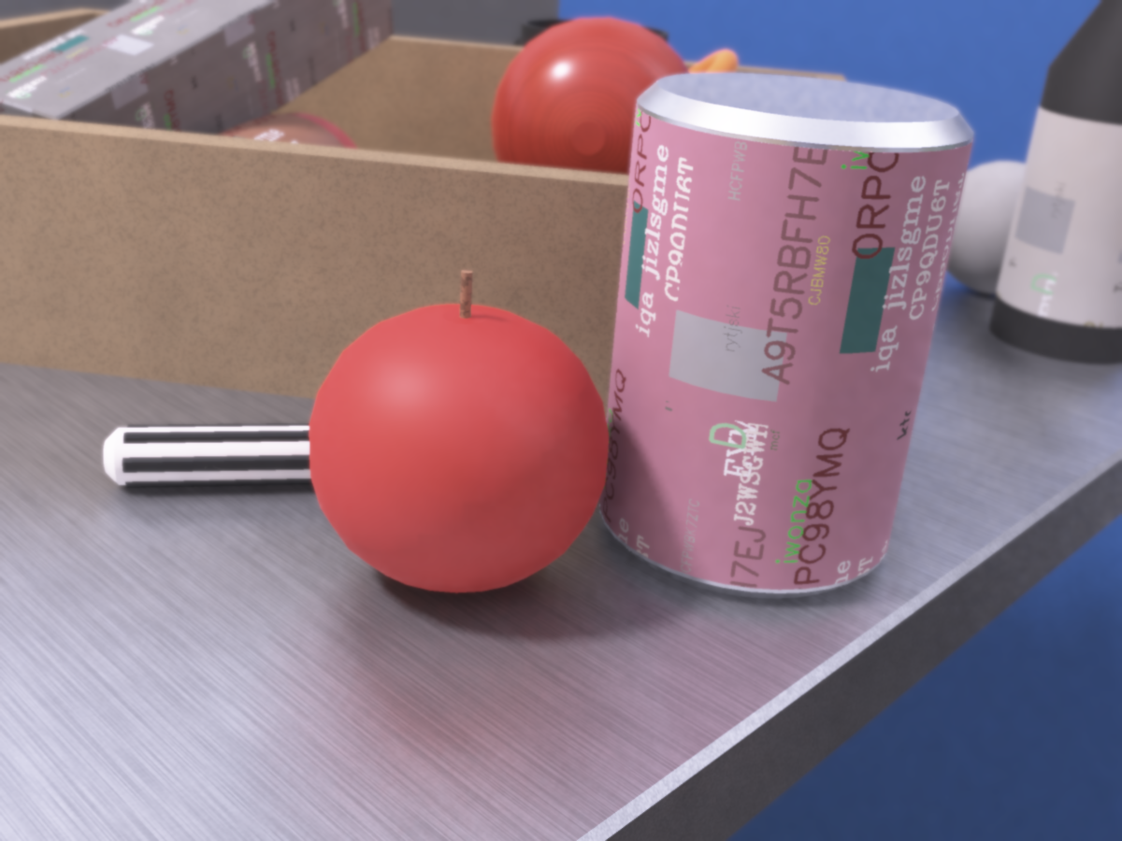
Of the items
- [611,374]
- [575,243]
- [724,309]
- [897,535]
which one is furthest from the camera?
[575,243]

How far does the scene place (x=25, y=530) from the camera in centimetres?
28.0

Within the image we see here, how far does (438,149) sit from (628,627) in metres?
0.411

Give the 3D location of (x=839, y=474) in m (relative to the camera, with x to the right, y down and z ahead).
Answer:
(0.061, 0.012, 0.260)

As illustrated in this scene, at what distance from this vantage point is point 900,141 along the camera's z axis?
9.11 inches

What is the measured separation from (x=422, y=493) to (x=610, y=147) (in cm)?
18.6

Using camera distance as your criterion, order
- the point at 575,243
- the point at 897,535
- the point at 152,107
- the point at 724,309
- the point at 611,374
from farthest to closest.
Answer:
the point at 152,107
the point at 575,243
the point at 897,535
the point at 611,374
the point at 724,309

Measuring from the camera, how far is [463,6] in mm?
3993

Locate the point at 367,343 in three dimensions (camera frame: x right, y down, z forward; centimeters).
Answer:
(-4.1, -1.6, 25.1)

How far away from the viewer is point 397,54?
60.0 cm

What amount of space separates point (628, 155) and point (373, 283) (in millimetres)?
98

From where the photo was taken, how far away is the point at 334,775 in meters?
0.211

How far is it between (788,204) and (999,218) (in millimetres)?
289

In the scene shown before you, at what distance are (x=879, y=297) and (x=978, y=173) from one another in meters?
0.290

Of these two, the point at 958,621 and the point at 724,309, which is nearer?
the point at 724,309

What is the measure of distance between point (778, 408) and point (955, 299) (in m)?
0.289

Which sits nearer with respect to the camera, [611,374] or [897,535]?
[611,374]

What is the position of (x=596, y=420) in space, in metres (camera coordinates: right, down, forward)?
(0.008, 0.000, 0.254)

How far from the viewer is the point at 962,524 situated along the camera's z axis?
12.44 inches

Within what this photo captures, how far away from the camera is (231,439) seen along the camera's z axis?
0.984 feet

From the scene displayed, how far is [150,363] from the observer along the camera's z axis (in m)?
0.365

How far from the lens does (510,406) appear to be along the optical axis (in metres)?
0.237
